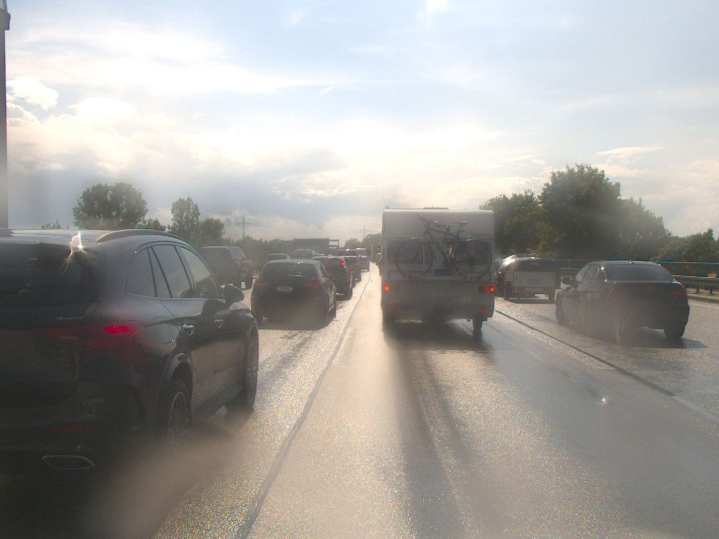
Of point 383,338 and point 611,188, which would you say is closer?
point 383,338

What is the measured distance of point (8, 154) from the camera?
21.4m

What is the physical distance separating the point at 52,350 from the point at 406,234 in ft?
37.8

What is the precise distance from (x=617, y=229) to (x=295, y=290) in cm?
5446

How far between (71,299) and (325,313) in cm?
1343

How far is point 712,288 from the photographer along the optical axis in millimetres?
31705

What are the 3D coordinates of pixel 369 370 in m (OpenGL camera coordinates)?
(0.13, -1.29, -10.81)

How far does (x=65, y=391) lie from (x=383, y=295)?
11.5 meters

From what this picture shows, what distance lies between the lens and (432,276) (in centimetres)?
1475

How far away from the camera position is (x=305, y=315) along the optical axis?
57.1ft

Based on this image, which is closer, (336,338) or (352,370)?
(352,370)

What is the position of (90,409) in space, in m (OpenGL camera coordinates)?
(-1.35, -0.67, -4.01)

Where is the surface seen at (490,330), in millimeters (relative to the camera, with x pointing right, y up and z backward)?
(2488, -1107, -15327)

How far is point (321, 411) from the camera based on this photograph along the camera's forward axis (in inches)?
316

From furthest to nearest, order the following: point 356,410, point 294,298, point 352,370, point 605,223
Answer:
1. point 605,223
2. point 294,298
3. point 352,370
4. point 356,410

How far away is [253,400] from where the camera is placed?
770 centimetres

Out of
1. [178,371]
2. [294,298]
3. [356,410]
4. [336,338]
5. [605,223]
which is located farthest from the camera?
[605,223]

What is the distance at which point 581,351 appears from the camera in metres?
13.0

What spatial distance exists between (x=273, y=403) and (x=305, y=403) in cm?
36

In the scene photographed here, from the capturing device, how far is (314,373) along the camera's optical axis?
416 inches

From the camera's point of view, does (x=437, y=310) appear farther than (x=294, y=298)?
No

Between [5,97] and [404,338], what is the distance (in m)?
13.2

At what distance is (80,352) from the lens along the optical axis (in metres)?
4.10
